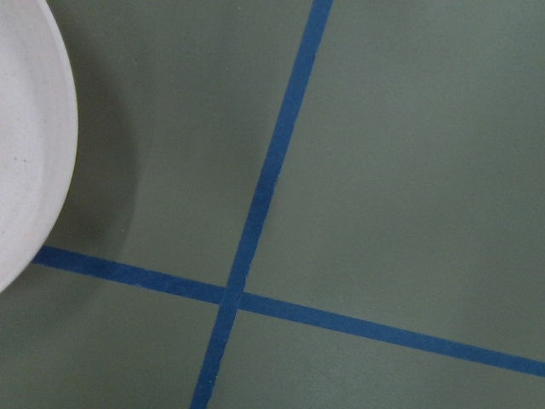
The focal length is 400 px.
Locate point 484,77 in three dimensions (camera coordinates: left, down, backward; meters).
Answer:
(-0.123, -0.074, -0.229)

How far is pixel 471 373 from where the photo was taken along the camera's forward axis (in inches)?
10.00

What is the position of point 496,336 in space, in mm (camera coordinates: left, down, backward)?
(-144, 84, -254)

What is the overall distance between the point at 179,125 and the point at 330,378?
168 millimetres

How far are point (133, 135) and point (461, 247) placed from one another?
7.78 inches

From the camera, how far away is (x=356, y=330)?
0.764 feet

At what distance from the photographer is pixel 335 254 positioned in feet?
0.73

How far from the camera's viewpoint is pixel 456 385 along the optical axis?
253 mm

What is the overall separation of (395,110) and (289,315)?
0.425 feet

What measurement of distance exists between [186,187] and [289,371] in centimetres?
12.1

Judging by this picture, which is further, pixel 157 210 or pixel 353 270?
pixel 353 270

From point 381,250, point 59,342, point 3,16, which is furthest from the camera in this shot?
point 381,250

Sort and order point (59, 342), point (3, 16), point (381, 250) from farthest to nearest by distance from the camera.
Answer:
point (381, 250), point (59, 342), point (3, 16)

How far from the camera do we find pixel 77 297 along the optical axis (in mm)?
199

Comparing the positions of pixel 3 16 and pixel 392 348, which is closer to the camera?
pixel 3 16

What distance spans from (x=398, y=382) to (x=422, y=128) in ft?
0.51

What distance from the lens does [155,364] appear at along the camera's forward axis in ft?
0.69

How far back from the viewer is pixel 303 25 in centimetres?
20.4

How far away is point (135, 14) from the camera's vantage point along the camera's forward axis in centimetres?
18.8

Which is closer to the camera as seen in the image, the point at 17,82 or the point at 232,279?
the point at 17,82

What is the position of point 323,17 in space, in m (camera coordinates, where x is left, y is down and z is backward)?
(-0.026, -0.098, -0.206)

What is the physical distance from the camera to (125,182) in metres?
0.20

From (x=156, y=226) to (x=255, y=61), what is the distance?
98mm
